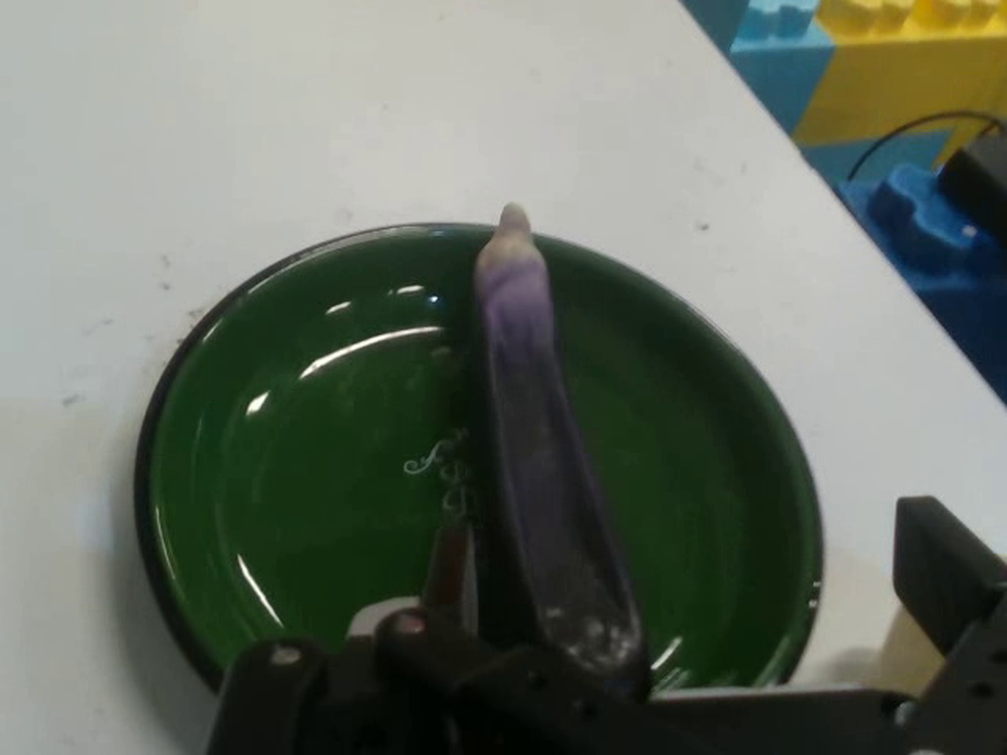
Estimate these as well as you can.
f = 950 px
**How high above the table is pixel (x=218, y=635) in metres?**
approximately 0.028 meters

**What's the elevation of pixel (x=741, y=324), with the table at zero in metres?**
approximately 0.000 meters

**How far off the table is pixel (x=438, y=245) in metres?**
approximately 0.031 meters

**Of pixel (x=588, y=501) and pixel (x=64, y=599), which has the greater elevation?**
pixel (x=588, y=501)

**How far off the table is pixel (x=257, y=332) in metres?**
approximately 0.024 meters

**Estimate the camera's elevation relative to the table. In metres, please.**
approximately 0.287 meters

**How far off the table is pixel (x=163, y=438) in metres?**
approximately 0.031 meters

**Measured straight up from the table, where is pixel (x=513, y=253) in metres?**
approximately 0.044 meters

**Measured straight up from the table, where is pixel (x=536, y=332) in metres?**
approximately 0.041 meters

